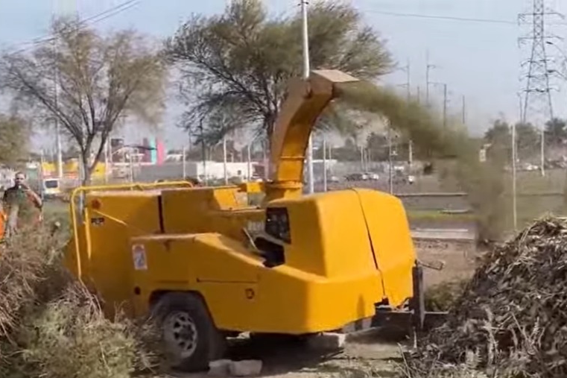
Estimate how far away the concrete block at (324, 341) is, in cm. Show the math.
Endpoints: (307, 341), (346, 341)
Real size ≈ 39.4 cm
Size in the image = 346 − 307 = 39 px
Focal length ≈ 1060 px
Depth = focal length × real size / size in the image = 1060 × 39.4 / 39 = 1070.9 cm
